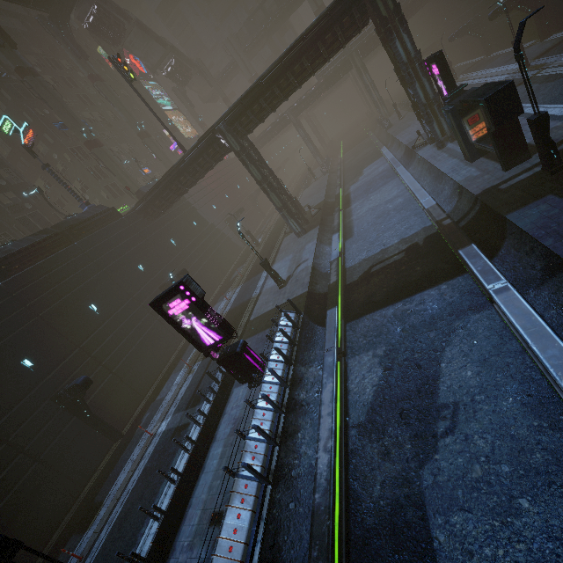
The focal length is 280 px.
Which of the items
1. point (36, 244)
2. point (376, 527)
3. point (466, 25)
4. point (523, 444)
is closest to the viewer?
point (523, 444)

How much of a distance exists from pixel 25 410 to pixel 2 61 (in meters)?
48.1

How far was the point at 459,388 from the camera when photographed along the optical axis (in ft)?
28.0

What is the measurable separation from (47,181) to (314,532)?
4975 centimetres

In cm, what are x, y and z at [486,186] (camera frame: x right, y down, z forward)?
(1013, -473, 1394)

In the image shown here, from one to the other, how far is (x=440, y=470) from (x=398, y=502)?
4.49ft

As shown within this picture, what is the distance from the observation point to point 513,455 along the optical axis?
21.7ft

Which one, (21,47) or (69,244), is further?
(21,47)

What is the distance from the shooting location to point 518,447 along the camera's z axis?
6672mm

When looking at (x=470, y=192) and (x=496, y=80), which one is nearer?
(x=470, y=192)

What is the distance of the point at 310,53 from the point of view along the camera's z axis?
1969 centimetres

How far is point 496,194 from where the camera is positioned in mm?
12844

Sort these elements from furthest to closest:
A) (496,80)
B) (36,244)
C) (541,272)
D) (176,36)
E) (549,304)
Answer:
(176,36) → (496,80) → (36,244) → (541,272) → (549,304)

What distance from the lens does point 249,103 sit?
21812 mm

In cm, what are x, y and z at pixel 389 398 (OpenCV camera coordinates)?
(374, 404, 977)

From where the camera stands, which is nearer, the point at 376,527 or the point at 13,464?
the point at 376,527

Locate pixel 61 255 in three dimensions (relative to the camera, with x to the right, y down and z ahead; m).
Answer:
(-16.54, -1.95, 21.12)

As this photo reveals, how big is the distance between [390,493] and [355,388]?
3.73m

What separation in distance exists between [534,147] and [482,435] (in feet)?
47.2

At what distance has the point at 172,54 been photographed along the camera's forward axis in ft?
170

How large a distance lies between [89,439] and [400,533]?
62.1 feet

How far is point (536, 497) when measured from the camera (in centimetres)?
590

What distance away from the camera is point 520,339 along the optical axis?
8297 mm
